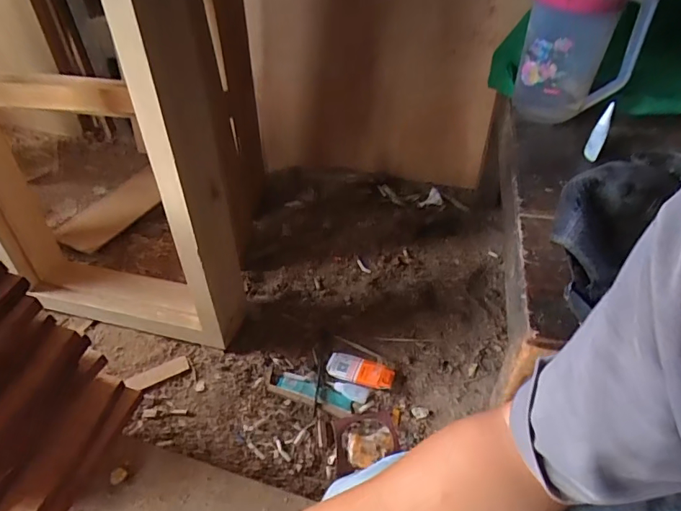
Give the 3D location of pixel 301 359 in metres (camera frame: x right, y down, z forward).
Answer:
(-0.076, 0.200, 0.909)

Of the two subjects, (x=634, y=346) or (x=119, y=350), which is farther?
(x=119, y=350)

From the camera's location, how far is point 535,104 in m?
0.816

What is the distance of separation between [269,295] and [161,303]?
0.720 feet

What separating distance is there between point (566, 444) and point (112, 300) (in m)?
0.866

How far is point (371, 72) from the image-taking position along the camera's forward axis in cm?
106.5

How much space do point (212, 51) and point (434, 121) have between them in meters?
0.718

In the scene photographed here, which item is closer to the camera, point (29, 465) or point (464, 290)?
point (29, 465)

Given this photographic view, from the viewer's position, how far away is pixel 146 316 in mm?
926

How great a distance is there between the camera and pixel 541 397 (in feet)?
1.188

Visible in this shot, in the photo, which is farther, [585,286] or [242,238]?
[242,238]

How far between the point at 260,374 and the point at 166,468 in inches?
8.70

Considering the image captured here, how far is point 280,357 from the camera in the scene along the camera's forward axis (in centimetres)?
91.1

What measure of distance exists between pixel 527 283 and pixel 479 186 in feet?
2.424

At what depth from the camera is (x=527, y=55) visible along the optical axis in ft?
2.608

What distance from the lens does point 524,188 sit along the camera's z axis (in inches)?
28.36

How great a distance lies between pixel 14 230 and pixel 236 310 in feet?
1.530

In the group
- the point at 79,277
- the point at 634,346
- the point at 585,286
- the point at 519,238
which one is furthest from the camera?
the point at 79,277

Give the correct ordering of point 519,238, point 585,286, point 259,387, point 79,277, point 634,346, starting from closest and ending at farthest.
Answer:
1. point 634,346
2. point 585,286
3. point 519,238
4. point 259,387
5. point 79,277

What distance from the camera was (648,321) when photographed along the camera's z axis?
0.262m

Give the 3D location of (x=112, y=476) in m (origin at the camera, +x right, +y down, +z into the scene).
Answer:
(-0.349, 0.338, 0.716)

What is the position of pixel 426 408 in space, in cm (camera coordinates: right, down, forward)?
(15.3, 27.3, 85.0)

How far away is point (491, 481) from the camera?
14.99 inches
